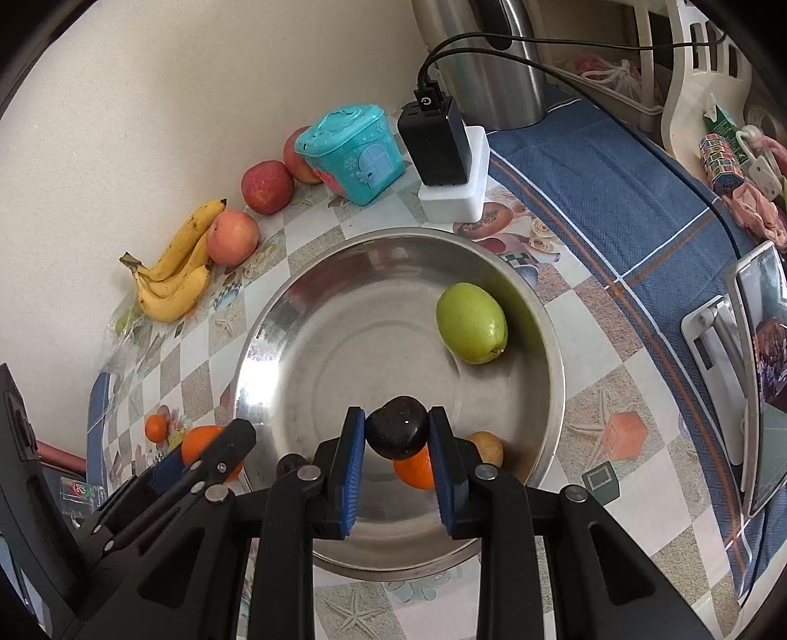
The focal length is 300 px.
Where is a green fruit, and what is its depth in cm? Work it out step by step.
Pixel: (471, 321)
Edge pixels: (456, 284), (487, 362)
Span in pixels = sqrt((487 - 456)**2 + (362 - 284)**2) = 84 px
True span ~ 4.9 cm
Depth = focal length * true span / span in pixels = 300 * 4.9 / 84 = 17.5 cm
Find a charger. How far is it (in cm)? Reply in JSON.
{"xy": [433, 134], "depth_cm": 17.2}
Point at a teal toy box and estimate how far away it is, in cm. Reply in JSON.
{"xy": [350, 147], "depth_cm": 23.0}
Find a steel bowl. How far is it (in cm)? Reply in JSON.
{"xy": [348, 334], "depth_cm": 23.7}
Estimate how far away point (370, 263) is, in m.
0.23
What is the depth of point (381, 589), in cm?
15.0
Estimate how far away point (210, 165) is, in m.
0.34
